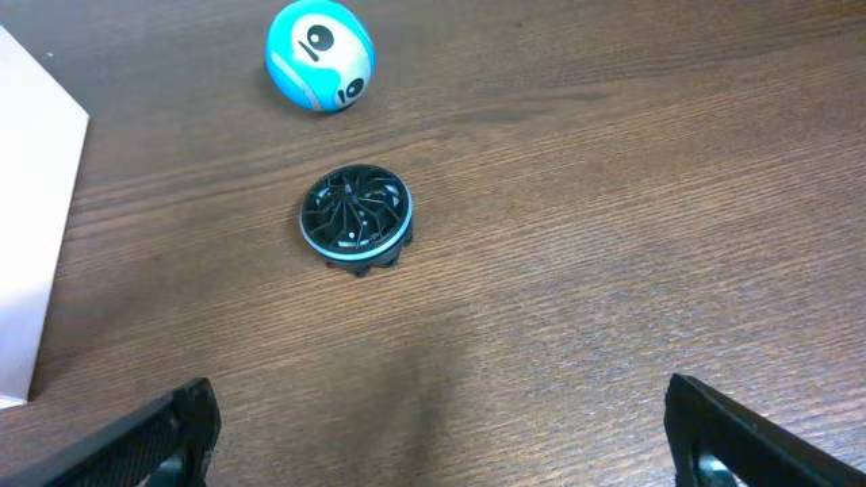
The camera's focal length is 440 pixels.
**How wide is the black round disc toy, so I know how far to open the claw (centimeters)? Round it.**
5cm

**The black round disc toy is how far from the camera (centimeters)? Round it.**
20cm

